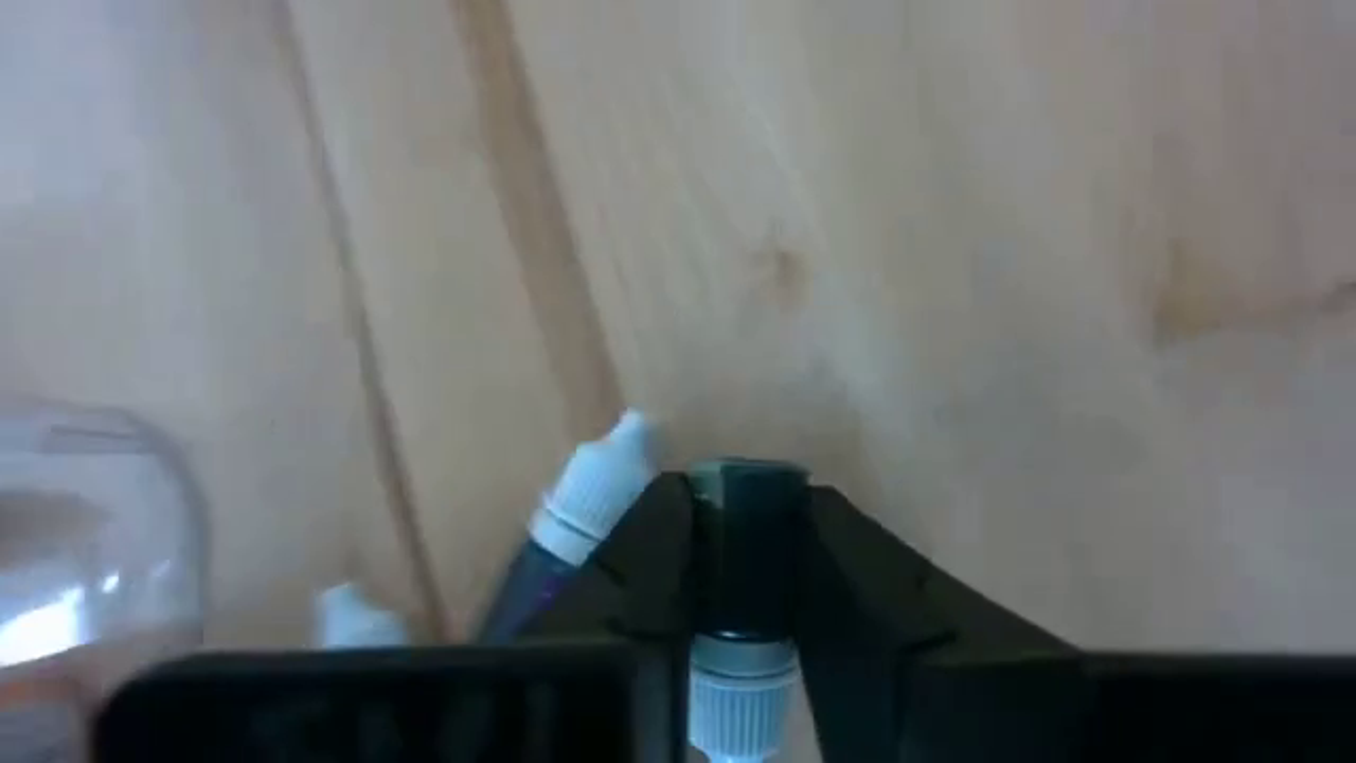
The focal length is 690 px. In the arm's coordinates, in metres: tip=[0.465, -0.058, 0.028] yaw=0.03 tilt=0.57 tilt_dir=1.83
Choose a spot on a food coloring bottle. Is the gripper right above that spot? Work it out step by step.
Food coloring bottle: at (742, 556)
Where the gripper would land: (747, 508)
Gap right in the picture ≈ 0.000 m
Gap up in the picture ≈ -0.007 m
Picture right, in the arm's axes = (cos(yaw), sin(yaw)) = (cos(0.03), sin(0.03)) = (1.000, 0.030)
Picture up, in the arm's axes = (-sin(yaw), cos(yaw)) = (-0.030, 1.000)
Move = gap right × picture right + gap up × picture up = 0.000 × (1.000, 0.030) + (-0.007) × (-0.030, 1.000) = (0.000, -0.007) m
Target = tip + move = (0.465, -0.058) + (0.000, -0.007) = (0.465, -0.065) m
Distance to move = √(0.000² + (-0.007)²) = 0.007 m
Lined up (within 0.02 m)? 0.007 < 0.02, so yes
